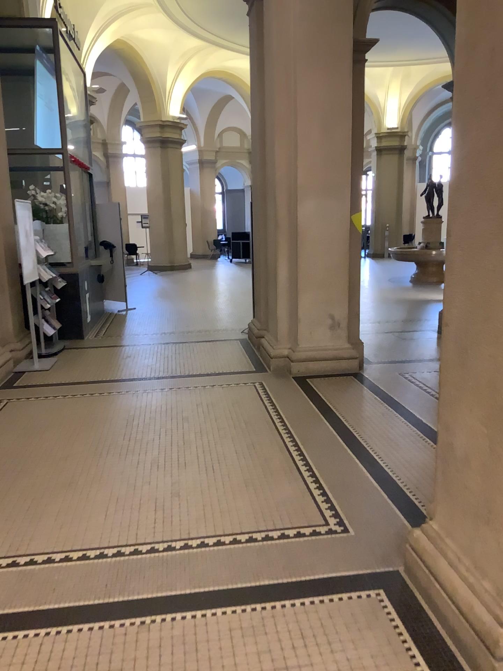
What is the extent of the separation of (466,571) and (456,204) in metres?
1.33

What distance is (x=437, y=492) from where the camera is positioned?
7.17 feet

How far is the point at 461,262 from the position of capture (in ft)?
6.62

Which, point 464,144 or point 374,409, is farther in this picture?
point 374,409

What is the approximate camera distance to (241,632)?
2.12 m

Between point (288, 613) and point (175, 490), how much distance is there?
121cm

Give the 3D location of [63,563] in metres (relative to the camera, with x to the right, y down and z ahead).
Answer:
(-0.87, 1.09, 2.57)

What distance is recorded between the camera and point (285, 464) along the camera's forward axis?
3.57 metres

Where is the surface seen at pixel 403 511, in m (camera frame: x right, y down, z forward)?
(0.82, 0.98, 2.97)

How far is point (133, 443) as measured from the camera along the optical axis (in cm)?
396

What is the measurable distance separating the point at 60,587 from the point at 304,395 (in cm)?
288

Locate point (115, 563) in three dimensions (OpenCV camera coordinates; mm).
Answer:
(-622, 1083, 2564)

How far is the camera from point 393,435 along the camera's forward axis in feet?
13.1

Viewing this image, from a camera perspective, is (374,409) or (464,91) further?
(374,409)

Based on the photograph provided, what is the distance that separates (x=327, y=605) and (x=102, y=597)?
94 cm

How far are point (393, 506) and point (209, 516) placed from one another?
3.26ft

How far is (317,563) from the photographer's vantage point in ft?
8.30

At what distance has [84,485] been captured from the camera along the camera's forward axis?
11.0ft

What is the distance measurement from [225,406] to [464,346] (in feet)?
9.43

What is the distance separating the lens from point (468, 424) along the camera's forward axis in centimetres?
203
